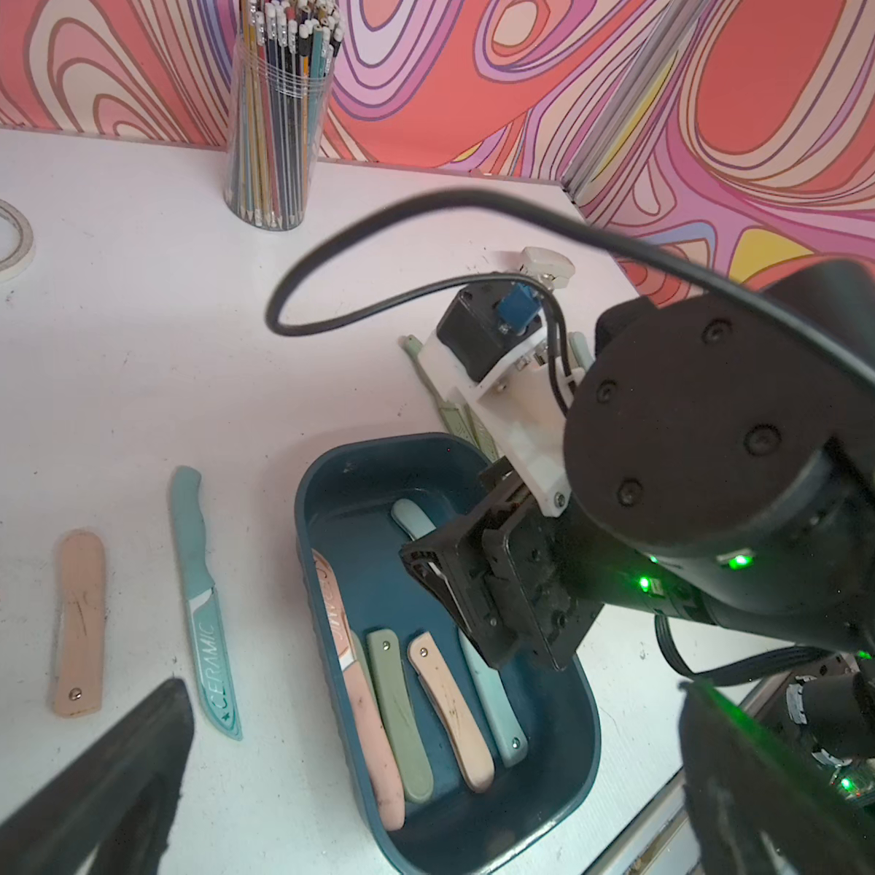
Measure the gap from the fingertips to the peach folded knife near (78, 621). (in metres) 0.282 metres
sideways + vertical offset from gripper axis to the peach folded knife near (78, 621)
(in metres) left 0.203 metres, down 0.133 metres
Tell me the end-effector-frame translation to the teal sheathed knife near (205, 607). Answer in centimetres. left 14.2 centimetres, down 14.8 centimetres, forward 16.9 centimetres
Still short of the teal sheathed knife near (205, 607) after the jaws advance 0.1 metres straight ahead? yes
